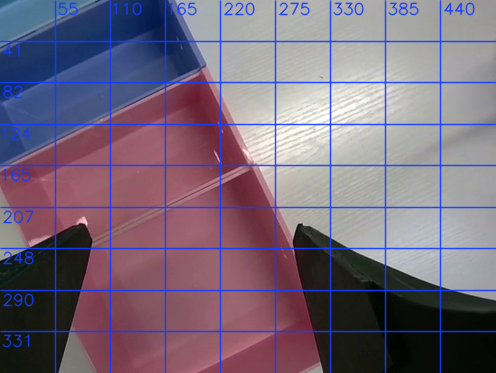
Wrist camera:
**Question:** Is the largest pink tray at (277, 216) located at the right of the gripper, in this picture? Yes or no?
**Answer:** yes

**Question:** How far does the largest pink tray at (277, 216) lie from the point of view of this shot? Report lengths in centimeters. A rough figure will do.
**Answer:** roughly 25 centimeters

